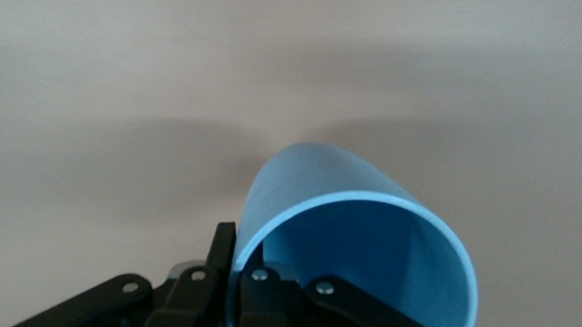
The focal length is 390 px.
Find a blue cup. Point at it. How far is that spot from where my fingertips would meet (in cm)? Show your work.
Where the fingertips would meet: pixel (238, 261), depth: about 16.4 cm
Blue cup: pixel (327, 214), depth: about 22.9 cm
Ahead = object depth - fingertip depth = 22.9 - 16.4 = 6.5 cm
Right of the fingertips: about 4.8 cm
Down from the fingertips: about -0.3 cm
Straight-line distance = sqrt(ahead^2 + right^2 + down^2) = sqrt(6.5^2 + 4.8^2 + (-0.3)^2) = 8.1 cm
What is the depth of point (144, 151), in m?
0.28
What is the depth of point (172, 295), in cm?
11.0
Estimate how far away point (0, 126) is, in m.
0.28
